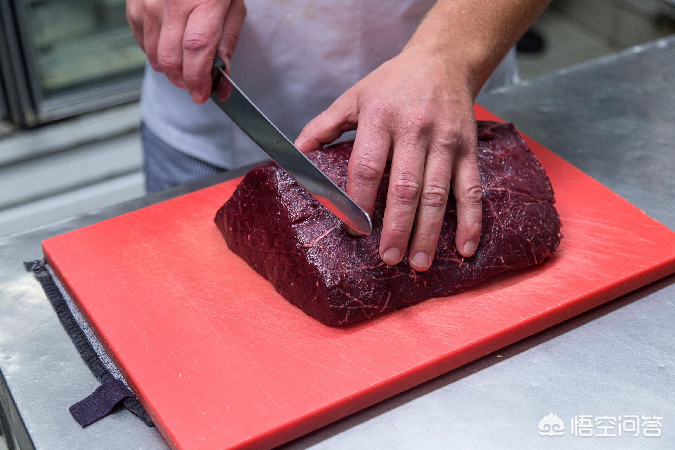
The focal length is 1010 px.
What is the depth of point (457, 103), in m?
0.815
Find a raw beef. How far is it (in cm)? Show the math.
Location: (358, 265)
Edge pixels: (234, 252), (558, 217)
Apparent span = √((558 − 234)² + (252 − 217)²) = 326 px
Physical span ≈ 26.3 cm
Distance = focal length × physical span ÷ apparent span = 1010 × 26.3 ÷ 326 = 81.5 cm
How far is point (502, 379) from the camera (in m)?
0.754
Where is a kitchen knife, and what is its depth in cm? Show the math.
Location: (287, 153)
Edge pixels: (212, 73), (368, 234)
Apparent span = √((368 − 212)² + (234 − 73)²) = 224 px
Physical span ≈ 17.9 cm
Distance = focal length × physical span ÷ apparent span = 1010 × 17.9 ÷ 224 = 80.7 cm
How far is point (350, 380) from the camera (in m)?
0.732
